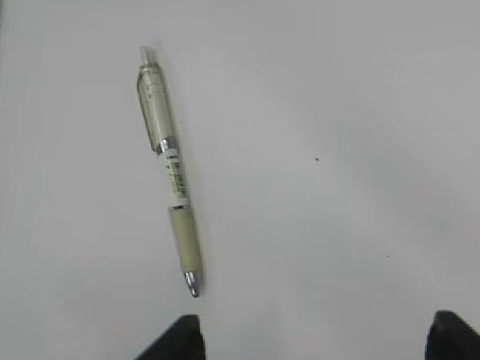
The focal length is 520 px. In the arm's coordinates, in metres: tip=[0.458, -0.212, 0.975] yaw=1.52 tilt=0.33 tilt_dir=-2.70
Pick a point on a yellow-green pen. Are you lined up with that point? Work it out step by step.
Yellow-green pen: at (169, 170)
Spot straight below the gripper: (356, 218)
Error right in the picture ≈ -0.111 m
Error up in the picture ≈ 0.027 m
Picture right, in the arm's axes = (cos(yaw), sin(yaw)) = (cos(1.52), sin(1.52)) = (0.051, 0.999)
Picture up, in the arm's axes = (-sin(yaw), cos(yaw)) = (-0.999, 0.051)
Move = error right · picture right + error up · picture up = -0.111 · (0.051, 0.999) + 0.027 · (-0.999, 0.051) = (-0.033, -0.110) m
Target = tip + move = (0.458, -0.212) + (-0.033, -0.110) = (0.425, -0.322) m
Distance to move = √((-0.033)² + (-0.110)²) = 0.115 m
Lined up (within 0.02 m)? 0.115 ≥ 0.02, so no
